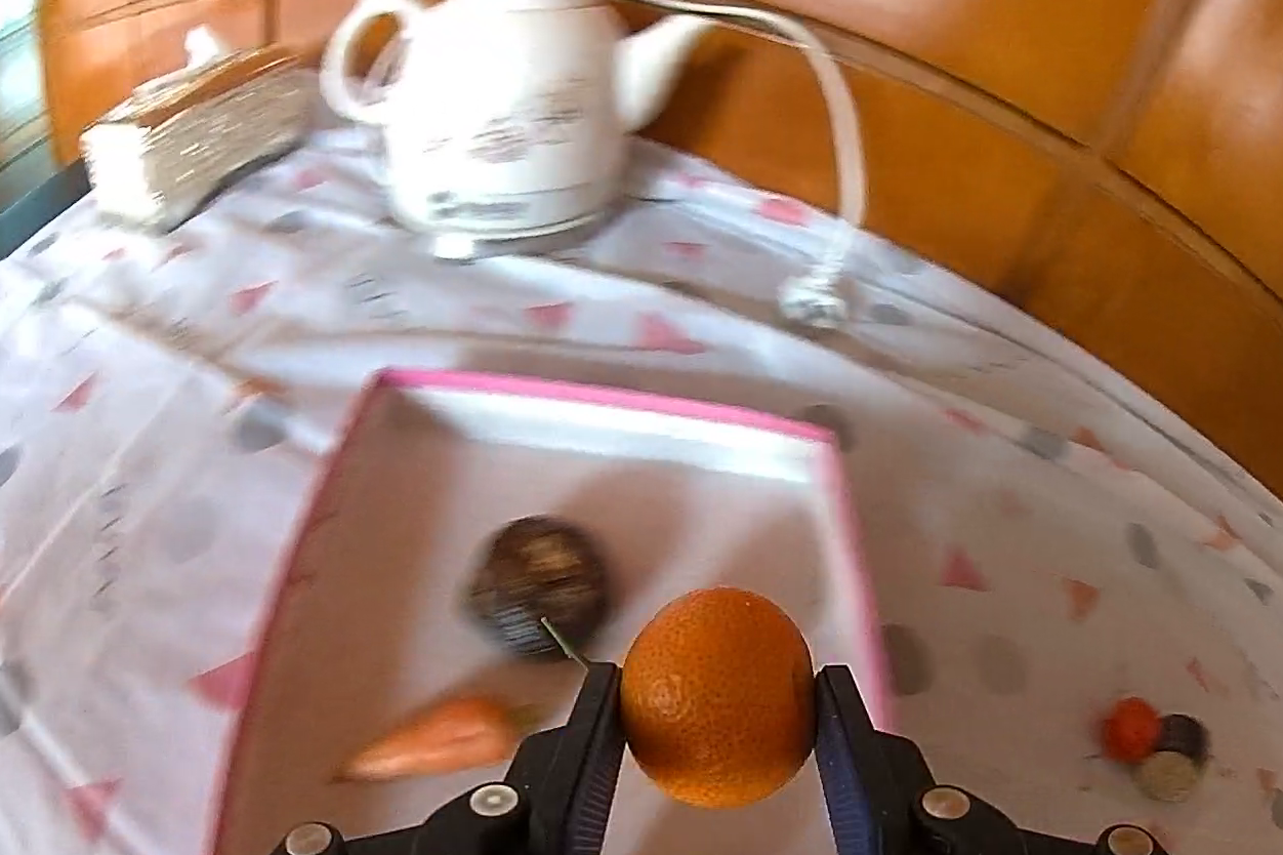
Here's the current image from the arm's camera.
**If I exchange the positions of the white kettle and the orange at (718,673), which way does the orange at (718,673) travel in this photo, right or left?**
left

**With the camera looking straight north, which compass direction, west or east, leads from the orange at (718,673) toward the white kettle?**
west

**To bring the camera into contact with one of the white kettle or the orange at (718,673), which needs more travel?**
the white kettle

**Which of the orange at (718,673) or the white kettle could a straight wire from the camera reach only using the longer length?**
the white kettle

